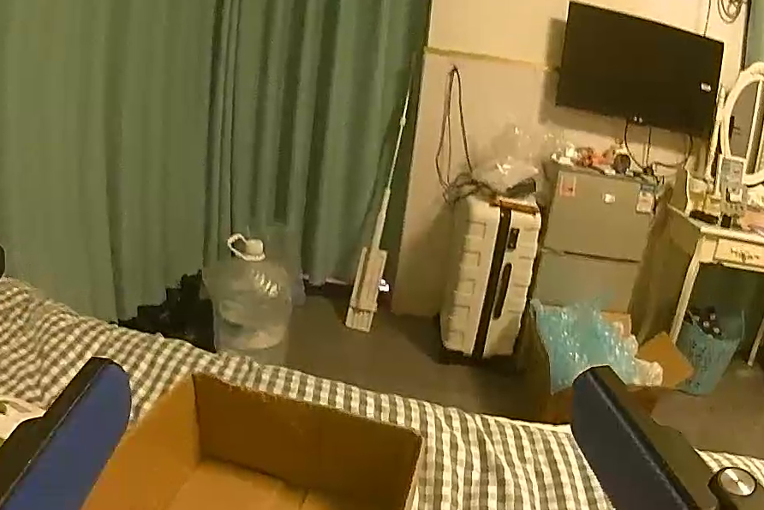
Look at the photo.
1. What's the camera's distance to the cardboard box seen at [241, 477]?
That's 46 centimetres.
2. Planning a pinch grasp on the suitcase seen at [492, 237]: how wide is it?
Looks like 28 centimetres.
3. How far away from the viewer does the suitcase seen at [492, 237] sit?
That's 177 centimetres.
